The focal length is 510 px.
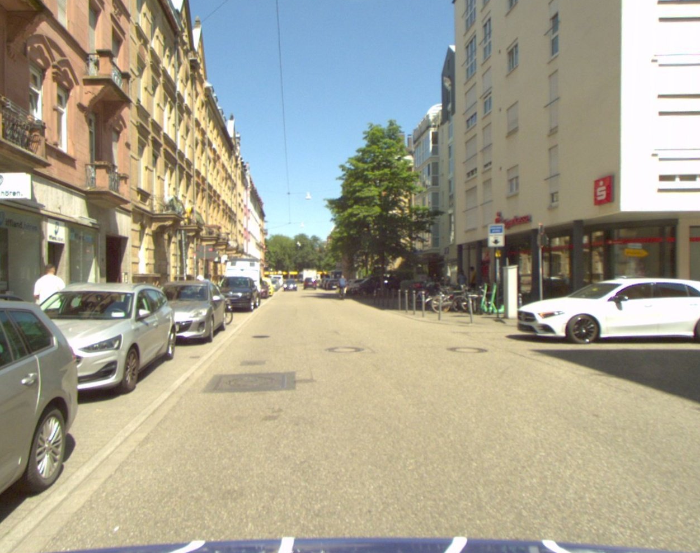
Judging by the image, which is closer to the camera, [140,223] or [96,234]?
[96,234]

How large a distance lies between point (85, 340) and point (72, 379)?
65 centimetres

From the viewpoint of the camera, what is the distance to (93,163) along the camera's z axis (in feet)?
47.9

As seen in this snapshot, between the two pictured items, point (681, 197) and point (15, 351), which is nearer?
point (15, 351)

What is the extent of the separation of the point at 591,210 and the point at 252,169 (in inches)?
2526

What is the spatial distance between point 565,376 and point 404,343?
14.0 ft

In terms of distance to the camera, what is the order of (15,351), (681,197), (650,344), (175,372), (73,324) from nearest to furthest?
(15,351) < (73,324) < (175,372) < (650,344) < (681,197)

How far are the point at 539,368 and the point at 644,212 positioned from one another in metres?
8.99

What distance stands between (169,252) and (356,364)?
65.7 feet

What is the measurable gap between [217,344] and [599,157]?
13.3 m

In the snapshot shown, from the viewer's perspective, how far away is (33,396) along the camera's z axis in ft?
11.5

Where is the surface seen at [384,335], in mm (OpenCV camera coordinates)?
(826, 1599, 14041)

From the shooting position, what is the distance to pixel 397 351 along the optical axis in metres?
11.0

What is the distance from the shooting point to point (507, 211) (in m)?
24.2

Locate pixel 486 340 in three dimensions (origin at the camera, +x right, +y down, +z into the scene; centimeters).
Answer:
(329, 160, 1325)

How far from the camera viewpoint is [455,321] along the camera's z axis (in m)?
18.0

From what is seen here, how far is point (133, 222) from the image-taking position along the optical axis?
19859 millimetres

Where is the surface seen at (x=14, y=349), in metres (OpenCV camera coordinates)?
(-2.50, 0.54, 3.48)

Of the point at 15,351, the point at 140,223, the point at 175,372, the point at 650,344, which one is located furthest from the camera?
the point at 140,223

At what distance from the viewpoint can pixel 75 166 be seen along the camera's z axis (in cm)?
1447

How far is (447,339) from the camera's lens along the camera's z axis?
13.3m

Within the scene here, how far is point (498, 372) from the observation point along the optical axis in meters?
8.86

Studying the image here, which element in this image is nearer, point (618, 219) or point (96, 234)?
point (96, 234)
